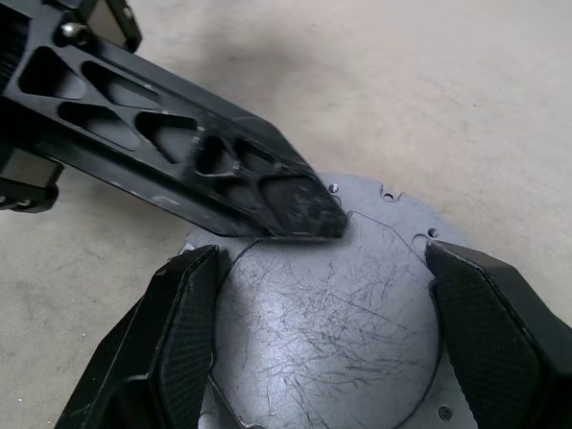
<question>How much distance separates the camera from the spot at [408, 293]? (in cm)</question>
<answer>~9.6 cm.</answer>
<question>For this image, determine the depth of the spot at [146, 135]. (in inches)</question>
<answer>~3.3 in.</answer>
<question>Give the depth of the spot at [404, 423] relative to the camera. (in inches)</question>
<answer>~3.3 in.</answer>
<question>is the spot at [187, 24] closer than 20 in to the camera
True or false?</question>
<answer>True.</answer>
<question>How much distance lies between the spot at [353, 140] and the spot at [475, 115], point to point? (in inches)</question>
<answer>~2.3 in.</answer>
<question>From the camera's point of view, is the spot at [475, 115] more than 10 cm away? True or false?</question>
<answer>True.</answer>
